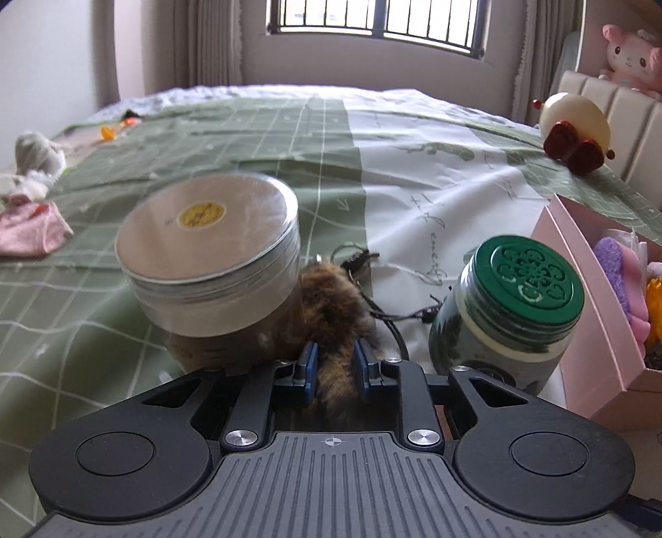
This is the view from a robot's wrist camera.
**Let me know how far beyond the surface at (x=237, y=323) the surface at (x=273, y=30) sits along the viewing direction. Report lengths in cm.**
141.3 cm, approximately.

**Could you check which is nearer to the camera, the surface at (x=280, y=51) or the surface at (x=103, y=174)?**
The nearer one is the surface at (x=103, y=174).

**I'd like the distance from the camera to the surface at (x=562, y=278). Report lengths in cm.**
That's 12.6 cm.

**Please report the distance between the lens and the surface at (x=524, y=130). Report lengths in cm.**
Looks like 83.4 cm.

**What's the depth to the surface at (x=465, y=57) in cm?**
It's 147.3 cm away.

